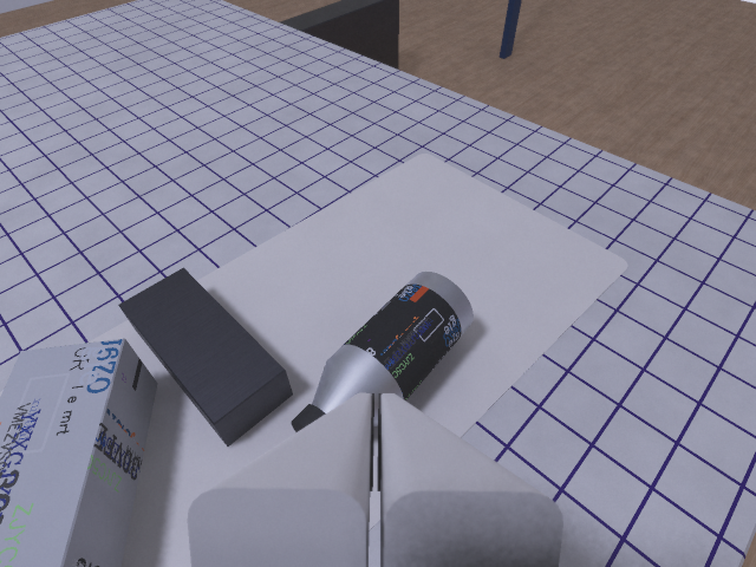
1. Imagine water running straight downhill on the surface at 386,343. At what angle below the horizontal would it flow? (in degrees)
7°
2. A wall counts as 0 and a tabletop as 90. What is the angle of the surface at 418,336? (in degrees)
58°
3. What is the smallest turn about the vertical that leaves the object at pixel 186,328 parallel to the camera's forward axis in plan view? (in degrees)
43°
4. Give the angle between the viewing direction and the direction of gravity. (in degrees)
42°
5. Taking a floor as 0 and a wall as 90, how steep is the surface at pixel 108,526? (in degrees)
90°
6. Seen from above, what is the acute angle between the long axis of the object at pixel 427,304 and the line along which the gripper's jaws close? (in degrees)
51°
